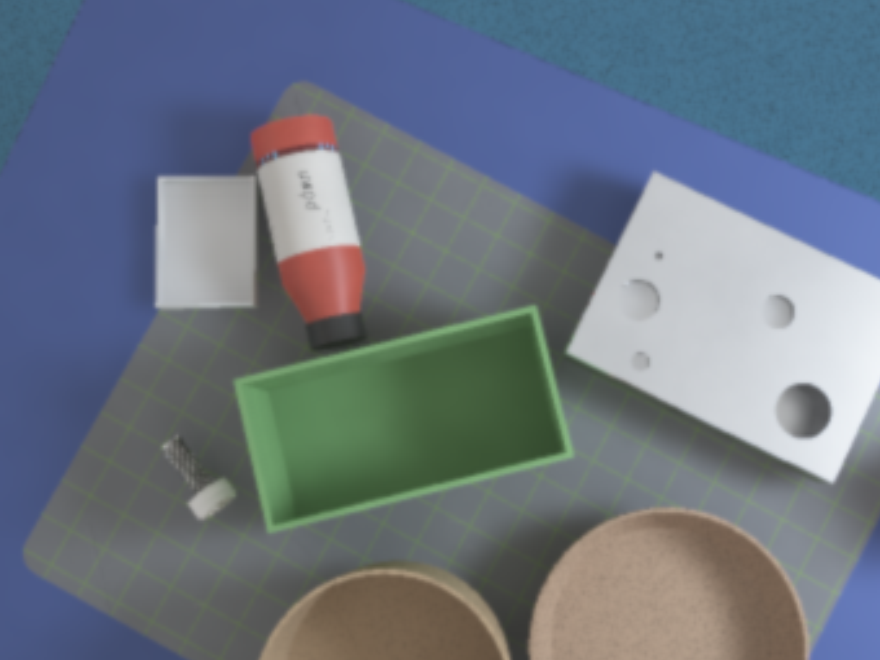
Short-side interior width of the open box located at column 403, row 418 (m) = 0.069
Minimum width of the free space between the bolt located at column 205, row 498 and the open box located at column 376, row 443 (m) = 0.024
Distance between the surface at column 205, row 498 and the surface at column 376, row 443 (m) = 0.091
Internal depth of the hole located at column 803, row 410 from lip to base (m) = 0.035
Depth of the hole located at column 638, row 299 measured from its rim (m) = 0.009
